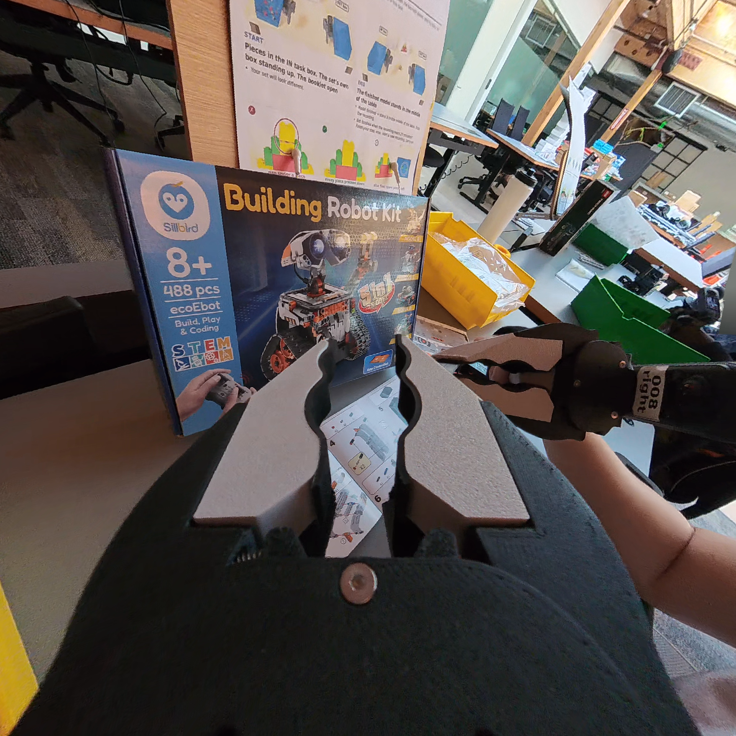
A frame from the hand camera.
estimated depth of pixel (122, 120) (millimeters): 2044
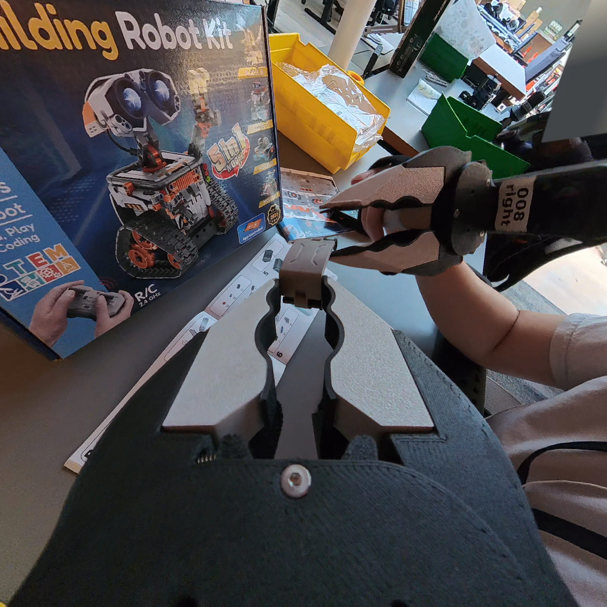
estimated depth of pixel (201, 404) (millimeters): 69
